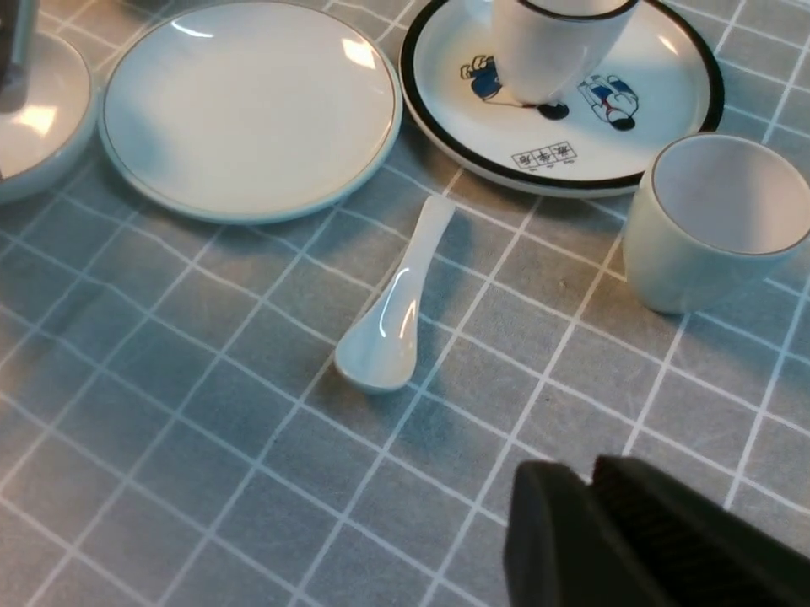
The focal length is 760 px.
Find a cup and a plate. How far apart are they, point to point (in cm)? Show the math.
Cup: pixel (725, 207), depth ≈ 37.9 cm
Plate: pixel (575, 148), depth ≈ 45.6 cm
Offset across the image ≈ 6.5 cm
Depth offset = 45.6 − 37.9 = 7.7 cm
Total distance = √(offset across the image² + depth offset²) = √(6.5² + 7.7²) = 10.1 cm
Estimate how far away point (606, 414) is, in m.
0.38
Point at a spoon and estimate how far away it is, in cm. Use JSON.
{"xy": [375, 348], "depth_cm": 38.8}
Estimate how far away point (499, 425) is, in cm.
37.5
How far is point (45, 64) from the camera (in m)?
0.49
